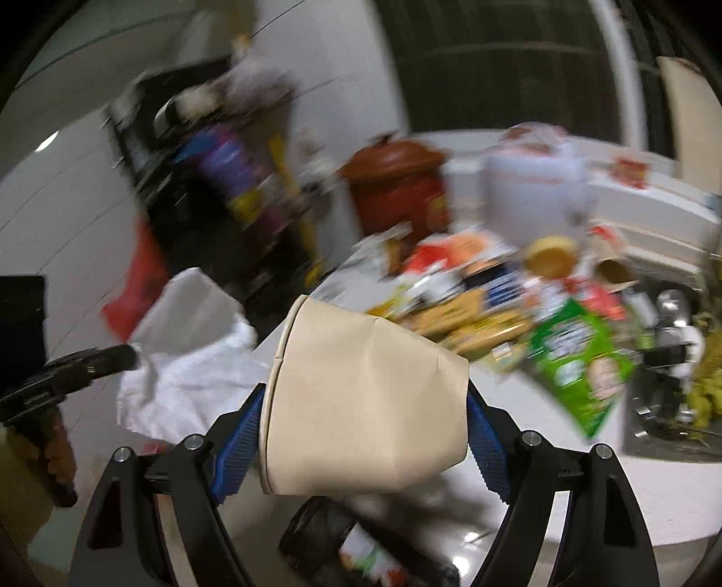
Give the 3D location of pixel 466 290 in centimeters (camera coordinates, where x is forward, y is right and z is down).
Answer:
(30.7, 11.9, -2.7)

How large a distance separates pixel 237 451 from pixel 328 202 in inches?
32.09

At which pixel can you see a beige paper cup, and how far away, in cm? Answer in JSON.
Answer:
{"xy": [366, 402], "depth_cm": 9.6}

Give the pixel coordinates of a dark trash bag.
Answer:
(362, 550)

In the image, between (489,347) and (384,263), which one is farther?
(384,263)

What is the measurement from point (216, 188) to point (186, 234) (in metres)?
0.133

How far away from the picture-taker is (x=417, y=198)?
43.9 centimetres

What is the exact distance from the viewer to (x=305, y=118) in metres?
0.622

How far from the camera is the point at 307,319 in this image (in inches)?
4.38

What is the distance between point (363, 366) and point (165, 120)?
805 millimetres

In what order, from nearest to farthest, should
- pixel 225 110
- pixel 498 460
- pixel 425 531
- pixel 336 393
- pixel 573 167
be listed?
pixel 498 460 < pixel 336 393 < pixel 425 531 < pixel 573 167 < pixel 225 110

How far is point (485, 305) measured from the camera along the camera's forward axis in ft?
0.946

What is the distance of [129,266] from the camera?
0.753 m

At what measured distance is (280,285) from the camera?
2.837 feet

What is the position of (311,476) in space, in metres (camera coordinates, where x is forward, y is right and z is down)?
(0.083, -0.018, 0.057)

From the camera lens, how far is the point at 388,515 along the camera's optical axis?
7.69 inches

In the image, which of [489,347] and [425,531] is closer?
[425,531]

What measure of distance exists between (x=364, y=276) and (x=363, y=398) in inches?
16.74

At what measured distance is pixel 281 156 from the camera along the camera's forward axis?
718 millimetres
